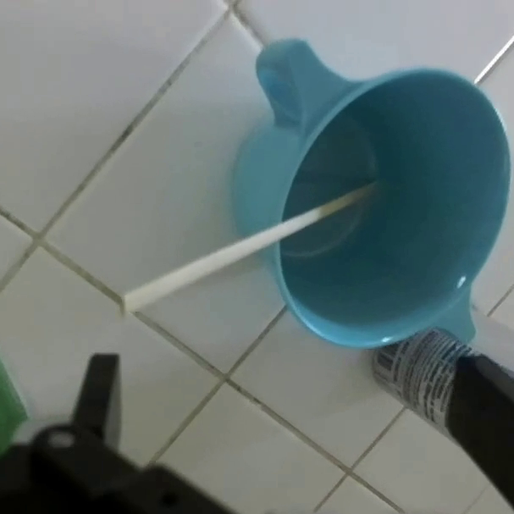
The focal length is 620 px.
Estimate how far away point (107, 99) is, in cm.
22.8
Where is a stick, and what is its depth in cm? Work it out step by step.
Pixel: (208, 265)
Endpoints: (122, 306), (374, 182)
Span in pixels = √((374 - 122)² + (306 - 182)²) = 281 px
Actual span ≈ 12.3 cm
Distance = focal length · actual span / span in pixels = 620 · 12.3 / 281 = 27.1 cm
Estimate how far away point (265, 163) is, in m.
0.237
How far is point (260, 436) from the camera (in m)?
0.318
